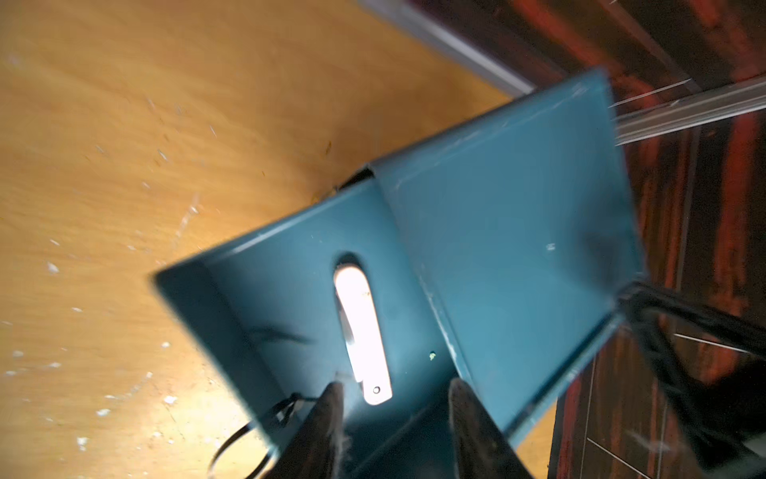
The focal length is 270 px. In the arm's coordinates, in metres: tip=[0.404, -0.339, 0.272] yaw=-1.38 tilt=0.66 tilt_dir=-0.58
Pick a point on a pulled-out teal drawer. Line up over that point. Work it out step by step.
Pulled-out teal drawer: at (290, 290)
Going straight down, the gripper lands at: (320, 317)
Offset right in the picture ≈ -0.019 m
Offset up in the picture ≈ 0.019 m
Picture right, in the arm's axes = (cos(yaw), sin(yaw)) = (cos(-1.38), sin(-1.38)) = (0.190, -0.982)
Picture up, in the arm's axes = (-sin(yaw), cos(yaw)) = (0.982, 0.190)
Move = offset right * picture right + offset up * picture up = -0.019 * (0.190, -0.982) + 0.019 * (0.982, 0.190) = (0.015, 0.022) m
Target = tip + move = (0.404, -0.339) + (0.015, 0.022) = (0.419, -0.317) m
Distance to move = sqrt(0.015^2 + 0.022^2) = 0.027 m
Lined up before the move (within 0.02 m)? 0.027 >= 0.02, so no
